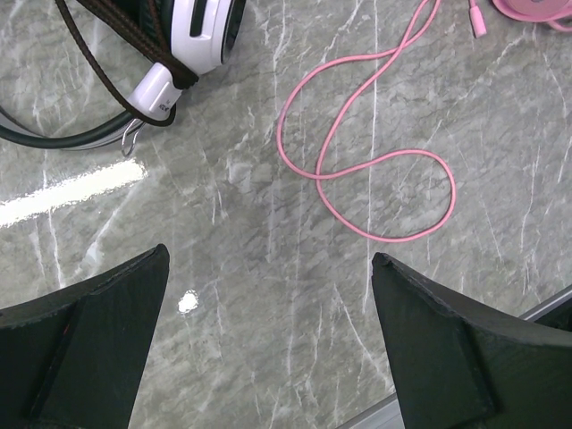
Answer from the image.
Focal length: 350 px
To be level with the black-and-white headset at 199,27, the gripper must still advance 14.6 centimeters.
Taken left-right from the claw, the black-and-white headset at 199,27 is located 4.9 centimeters to the left.
